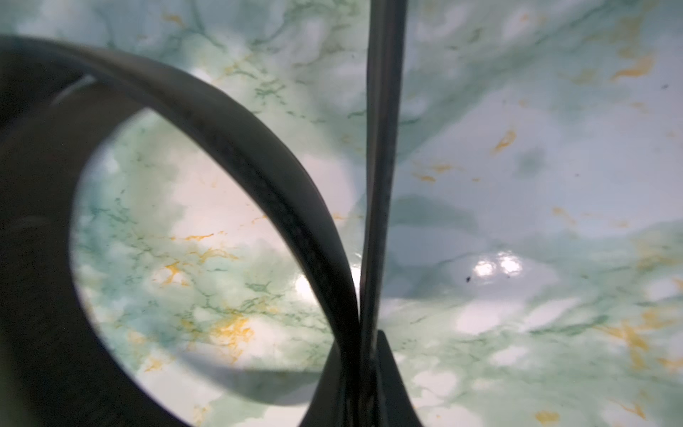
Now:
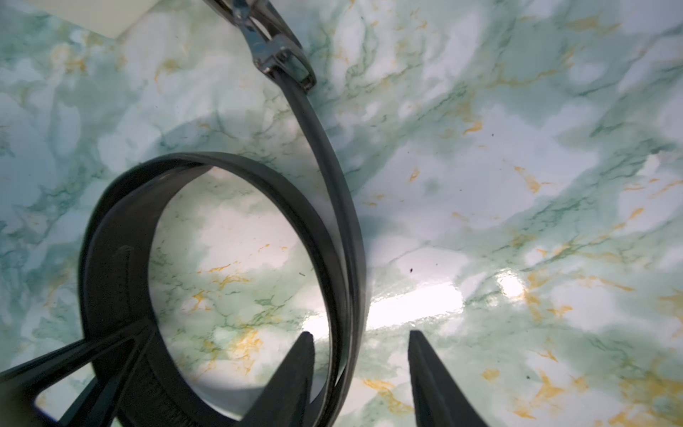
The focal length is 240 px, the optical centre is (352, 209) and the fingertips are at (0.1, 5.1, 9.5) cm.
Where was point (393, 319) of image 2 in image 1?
[427, 335]
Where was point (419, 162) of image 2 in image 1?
[519, 119]
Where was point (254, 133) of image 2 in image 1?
[252, 40]
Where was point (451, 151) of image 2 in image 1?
[581, 107]
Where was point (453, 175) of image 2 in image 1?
[572, 148]
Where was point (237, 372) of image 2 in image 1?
[221, 358]
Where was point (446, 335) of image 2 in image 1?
[499, 365]
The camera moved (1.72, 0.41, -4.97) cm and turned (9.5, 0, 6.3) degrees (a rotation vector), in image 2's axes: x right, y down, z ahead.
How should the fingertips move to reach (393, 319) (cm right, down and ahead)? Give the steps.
Same point in image 1: (427, 335)
Lens distortion: small
Corrected for the turn = (427, 335) rotated by (-9.5, 0, -6.3) degrees = (452, 381)
Disparity in y = 381 − 319 = 62 px
Pixels from centre = 381 − 209 = 172 px
Depth = (focal length × move down − pixels from centre × move ahead) / disparity = (240 × 0.41 − 172 × (-4.97)) / 62 = (98.4 − (-854.84)) / 62 = 953.24 / 62 = 15.4 cm
Right of the camera ≈ 2.6 cm
Down from the camera ≈ 6.6 cm
From the fingertips = (right, down, depth) − fingertips = (2.6, 6.6, 15.4) − (0.1, 5.1, 9.5) = (2.5, 1.5, 5.9) cm
Would closing now pinch that exact spot? no
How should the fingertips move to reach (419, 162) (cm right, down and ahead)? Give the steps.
Same point in image 1: (519, 119)
Lens distortion: small
Corrected for the turn = (519, 119) rotated by (-9.5, 0, -6.3) degrees = (502, 146)
Disparity in x = 502 − 419 = 83 px
Pixels from centre = 502 − 352 = 150 px
Depth = (focal length × move right − pixels from centre × move ahead) / disparity = (240 × 1.72 − 150 × (-4.97)) / 83 = (412.8 − (-745.5)) / 83 = 1158.3 / 83 = 14.0 cm
Right of the camera = (x − centre x) × depth / focal length = (419 − 352) × 14.0 / 240 = 3.9 cm
Down from the camera = (y − centre y) × depth / focal length = (162 − 209) × 14.0 / 240 = -2.7 cm
From the fingertips = (right, down, depth) − fingertips = (3.9, -2.7, 14.0) − (0.1, 5.1, 9.5) = (3.8, -7.8, 4.5) cm
Would closing now pinch that exact spot? no
